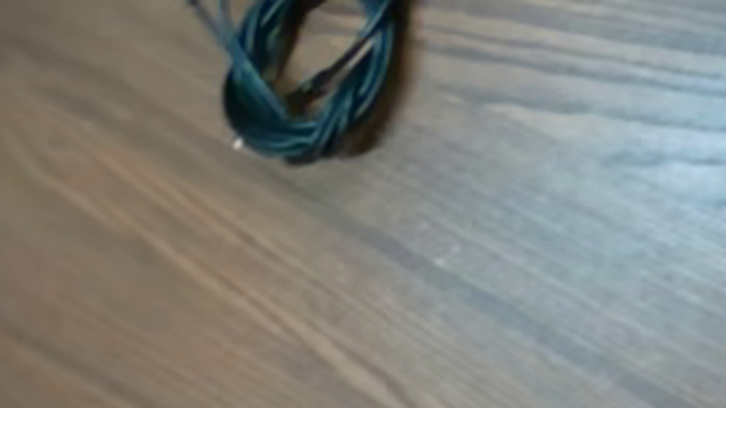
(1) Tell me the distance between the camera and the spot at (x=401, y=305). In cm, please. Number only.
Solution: 44.1
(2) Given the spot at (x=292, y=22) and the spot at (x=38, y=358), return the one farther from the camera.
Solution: spot at (x=38, y=358)
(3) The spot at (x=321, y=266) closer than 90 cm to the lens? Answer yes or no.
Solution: yes
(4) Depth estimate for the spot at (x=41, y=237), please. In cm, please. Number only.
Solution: 58.7
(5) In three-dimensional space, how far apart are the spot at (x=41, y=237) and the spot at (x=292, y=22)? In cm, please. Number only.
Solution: 24.8
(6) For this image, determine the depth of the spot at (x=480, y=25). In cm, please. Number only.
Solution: 40.7
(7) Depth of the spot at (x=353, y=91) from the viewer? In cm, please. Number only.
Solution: 42.7
